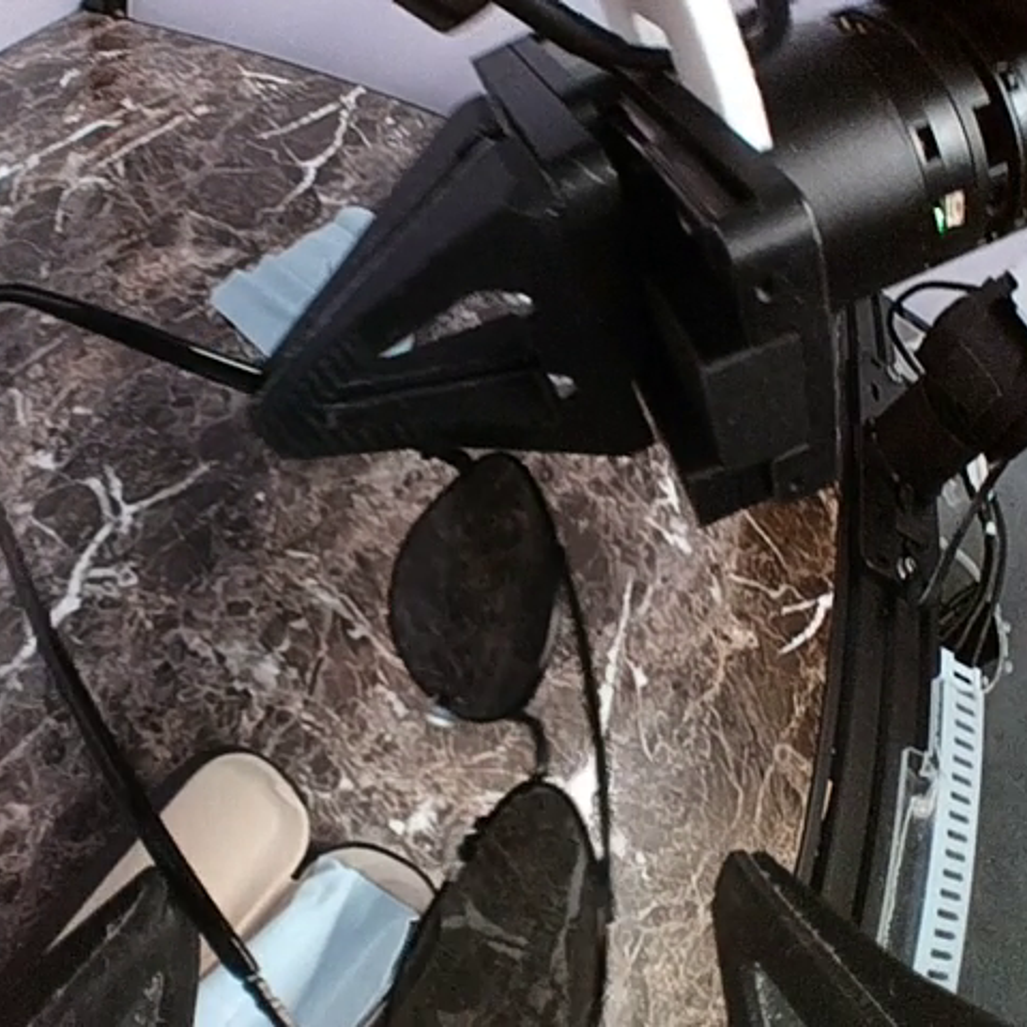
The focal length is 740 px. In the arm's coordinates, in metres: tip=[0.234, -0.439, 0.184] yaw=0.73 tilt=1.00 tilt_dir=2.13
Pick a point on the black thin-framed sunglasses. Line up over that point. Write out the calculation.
Black thin-framed sunglasses: pixel (471, 580)
Spot straight below the gripper: (341, 917)
Offset right in the image ≈ 0.012 m
Offset up in the image ≈ 0.069 m
Image right, in the arm's axes = (cos(yaw), sin(yaw)) = (cos(0.73), sin(0.73)) = (0.745, 0.667)
Image up, in the arm's axes = (-sin(yaw), cos(yaw)) = (-0.667, 0.745)
Move = offset right · image right + offset up · image up = 0.012 · (0.745, 0.667) + 0.069 · (-0.667, 0.745) = (-0.037, 0.059) m
Goal = tip + move = (0.234, -0.439) + (-0.037, 0.059) = (0.197, -0.380) m
Length of the move = √((-0.037)² + 0.059²) = 0.070 m
Already lined up (within 0.02 m)? 0.070 ≥ 0.02, so no
